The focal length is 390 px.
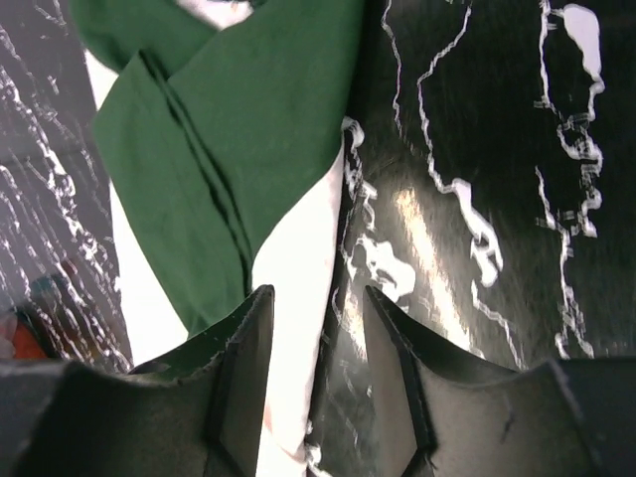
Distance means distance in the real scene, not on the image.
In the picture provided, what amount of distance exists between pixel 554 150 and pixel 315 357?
187 millimetres

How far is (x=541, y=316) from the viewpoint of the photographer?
0.583 feet

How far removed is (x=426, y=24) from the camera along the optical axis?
160mm

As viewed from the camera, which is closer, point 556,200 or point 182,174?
point 556,200

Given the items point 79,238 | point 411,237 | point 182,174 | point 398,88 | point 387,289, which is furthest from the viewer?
point 79,238

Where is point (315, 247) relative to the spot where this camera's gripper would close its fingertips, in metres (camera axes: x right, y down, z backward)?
(-0.002, -0.016, -0.070)

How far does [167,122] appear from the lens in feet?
0.824

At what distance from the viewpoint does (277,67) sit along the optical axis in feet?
0.614

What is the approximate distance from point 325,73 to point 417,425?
0.154 m

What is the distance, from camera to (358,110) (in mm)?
190

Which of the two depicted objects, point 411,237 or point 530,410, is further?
point 411,237

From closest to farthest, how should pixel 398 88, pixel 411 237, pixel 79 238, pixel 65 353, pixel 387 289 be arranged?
pixel 398 88, pixel 411 237, pixel 387 289, pixel 79 238, pixel 65 353

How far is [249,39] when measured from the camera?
0.623 feet

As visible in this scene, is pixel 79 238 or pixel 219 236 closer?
pixel 219 236

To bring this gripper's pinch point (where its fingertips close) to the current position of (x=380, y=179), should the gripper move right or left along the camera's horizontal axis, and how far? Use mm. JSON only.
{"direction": "right", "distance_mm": 31}

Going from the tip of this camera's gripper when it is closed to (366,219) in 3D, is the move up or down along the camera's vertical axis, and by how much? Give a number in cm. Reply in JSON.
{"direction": "up", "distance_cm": 3.2}

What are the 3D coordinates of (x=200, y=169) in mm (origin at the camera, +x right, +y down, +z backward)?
(-78, -47, -250)

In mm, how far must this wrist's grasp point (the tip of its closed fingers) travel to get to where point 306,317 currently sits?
101

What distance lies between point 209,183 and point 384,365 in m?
0.190

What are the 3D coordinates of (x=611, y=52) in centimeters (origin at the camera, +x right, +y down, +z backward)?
(9.9, -6.5, -13.2)

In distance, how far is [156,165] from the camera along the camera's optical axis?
27.7 cm

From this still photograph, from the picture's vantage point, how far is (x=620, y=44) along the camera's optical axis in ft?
0.426

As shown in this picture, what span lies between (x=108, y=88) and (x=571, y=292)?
11.95 inches

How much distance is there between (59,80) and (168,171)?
0.157 meters

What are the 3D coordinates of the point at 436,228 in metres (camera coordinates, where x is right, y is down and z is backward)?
(0.056, -0.007, -0.190)

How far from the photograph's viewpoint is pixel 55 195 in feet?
1.358

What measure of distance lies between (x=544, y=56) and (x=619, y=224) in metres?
0.070
